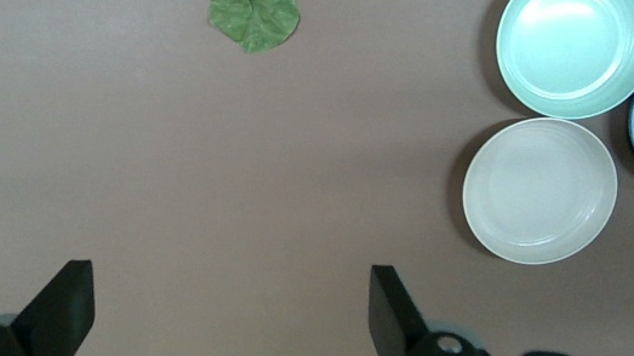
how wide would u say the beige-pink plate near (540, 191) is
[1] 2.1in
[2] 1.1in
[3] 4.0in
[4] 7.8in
4
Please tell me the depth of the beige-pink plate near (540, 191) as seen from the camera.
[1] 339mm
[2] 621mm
2
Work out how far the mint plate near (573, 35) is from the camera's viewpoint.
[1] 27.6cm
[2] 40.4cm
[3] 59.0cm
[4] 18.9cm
3
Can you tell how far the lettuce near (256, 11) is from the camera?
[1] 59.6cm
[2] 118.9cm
1
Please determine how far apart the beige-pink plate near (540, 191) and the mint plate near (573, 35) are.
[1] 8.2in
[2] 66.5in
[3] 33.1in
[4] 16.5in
1
